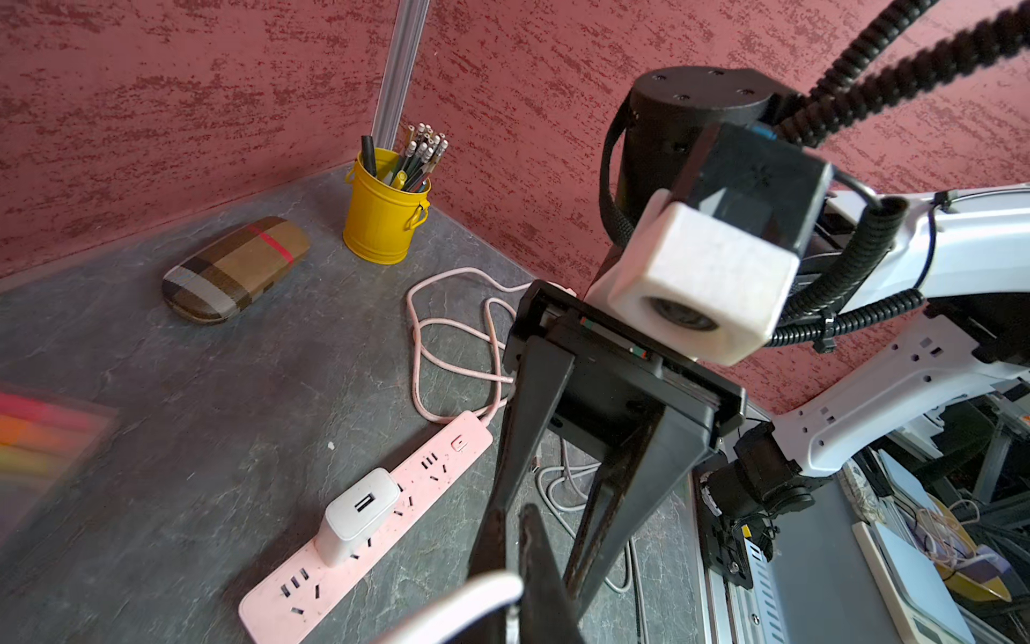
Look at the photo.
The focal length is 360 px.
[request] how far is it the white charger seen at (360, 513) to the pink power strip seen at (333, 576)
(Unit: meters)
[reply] 0.062
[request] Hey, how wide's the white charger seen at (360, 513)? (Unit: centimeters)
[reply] 3.2
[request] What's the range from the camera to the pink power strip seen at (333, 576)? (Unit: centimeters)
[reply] 25.6
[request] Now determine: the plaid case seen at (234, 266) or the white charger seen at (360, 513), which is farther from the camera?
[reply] plaid case
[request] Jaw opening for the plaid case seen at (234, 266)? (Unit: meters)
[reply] 0.071
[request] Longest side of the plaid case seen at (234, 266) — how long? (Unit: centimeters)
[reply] 15.4
